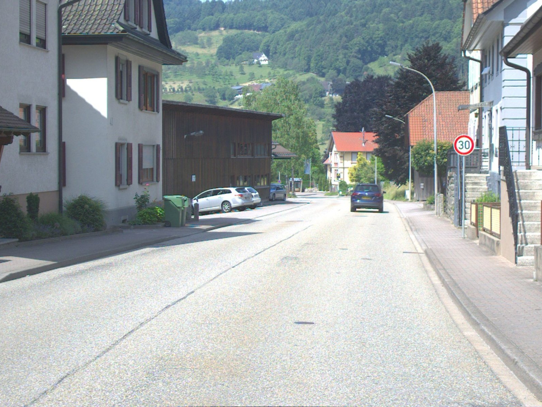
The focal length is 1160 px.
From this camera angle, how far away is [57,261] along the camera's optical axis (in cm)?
2180

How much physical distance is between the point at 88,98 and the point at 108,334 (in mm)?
28173

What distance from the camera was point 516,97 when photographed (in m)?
36.9

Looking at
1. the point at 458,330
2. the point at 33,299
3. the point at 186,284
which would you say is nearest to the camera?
the point at 458,330

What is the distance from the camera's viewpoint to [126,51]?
1581 inches

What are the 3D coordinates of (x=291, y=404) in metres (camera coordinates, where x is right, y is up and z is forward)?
(0.15, -1.42, 8.25)

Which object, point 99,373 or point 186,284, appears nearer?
point 99,373

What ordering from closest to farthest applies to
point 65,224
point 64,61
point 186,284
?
point 186,284 < point 65,224 < point 64,61

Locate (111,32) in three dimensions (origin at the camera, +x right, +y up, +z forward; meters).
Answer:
(-5.24, 5.60, 38.13)

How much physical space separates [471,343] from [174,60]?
1403 inches

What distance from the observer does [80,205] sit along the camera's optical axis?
108 ft

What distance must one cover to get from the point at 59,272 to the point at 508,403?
44.6 ft

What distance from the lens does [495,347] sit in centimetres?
1151

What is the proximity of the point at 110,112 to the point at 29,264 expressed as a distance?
18.6 m

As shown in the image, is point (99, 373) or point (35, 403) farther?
point (99, 373)

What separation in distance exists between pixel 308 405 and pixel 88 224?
78.7ft

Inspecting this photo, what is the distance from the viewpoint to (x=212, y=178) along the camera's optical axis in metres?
79.3

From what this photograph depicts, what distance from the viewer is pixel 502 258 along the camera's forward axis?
23.2 m

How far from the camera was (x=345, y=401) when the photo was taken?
27.3ft

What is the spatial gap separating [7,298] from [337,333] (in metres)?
5.52

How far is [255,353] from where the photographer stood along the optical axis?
34.8 ft

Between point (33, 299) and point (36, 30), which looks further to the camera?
point (36, 30)

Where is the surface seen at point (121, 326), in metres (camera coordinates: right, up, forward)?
(-1.61, -1.31, 12.43)
